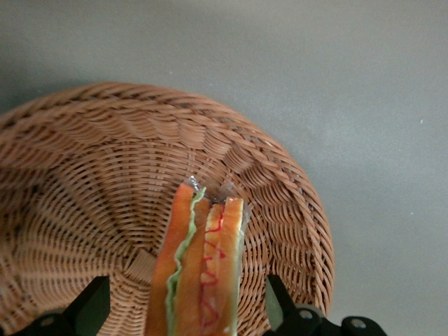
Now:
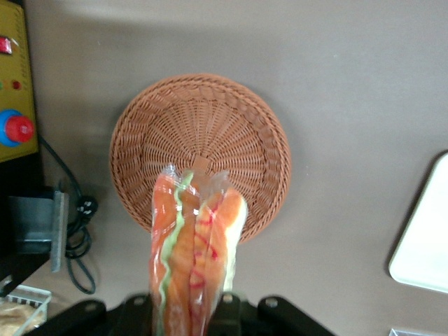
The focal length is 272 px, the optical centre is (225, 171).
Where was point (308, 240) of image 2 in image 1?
out of view
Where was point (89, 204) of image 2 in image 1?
out of view
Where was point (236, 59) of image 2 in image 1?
[261, 83]
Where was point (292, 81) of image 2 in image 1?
[346, 148]
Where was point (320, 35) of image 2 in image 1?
[410, 81]
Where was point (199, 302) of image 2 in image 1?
moved
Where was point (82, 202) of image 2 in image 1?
out of view
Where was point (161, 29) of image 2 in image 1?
out of view
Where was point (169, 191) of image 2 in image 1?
moved
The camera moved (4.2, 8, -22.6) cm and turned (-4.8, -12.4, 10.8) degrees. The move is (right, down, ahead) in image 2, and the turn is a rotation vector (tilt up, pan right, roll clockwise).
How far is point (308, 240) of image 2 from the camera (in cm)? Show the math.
In image 1: out of view, so can't triangulate
Estimated depth ≈ 51.3 cm
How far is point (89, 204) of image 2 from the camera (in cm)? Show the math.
In image 1: out of view, so can't triangulate
Estimated depth ≈ 49.5 cm
